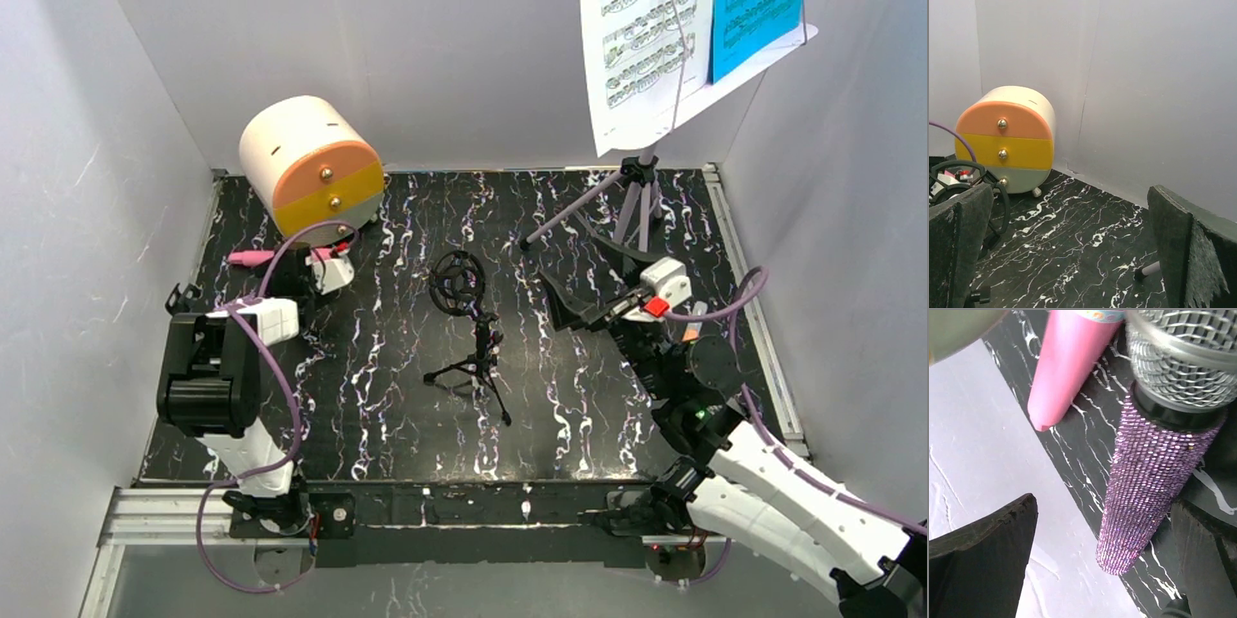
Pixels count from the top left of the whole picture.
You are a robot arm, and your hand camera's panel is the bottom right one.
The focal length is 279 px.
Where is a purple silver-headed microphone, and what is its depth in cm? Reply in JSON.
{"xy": [1161, 457], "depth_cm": 11.5}
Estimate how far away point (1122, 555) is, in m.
0.204
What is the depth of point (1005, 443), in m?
0.354
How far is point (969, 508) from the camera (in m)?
0.314
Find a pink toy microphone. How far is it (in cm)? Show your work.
Pixel: (1065, 368)
Edges: (1042, 346), (1088, 375)
Size in the image = sqrt((1088 - 1042)^2 + (375 - 346)^2) = 54 px
Real size: about 3.1 cm
Distance from the camera = focal length * real size / size in the image = 279 * 3.1 / 54 = 16.0 cm
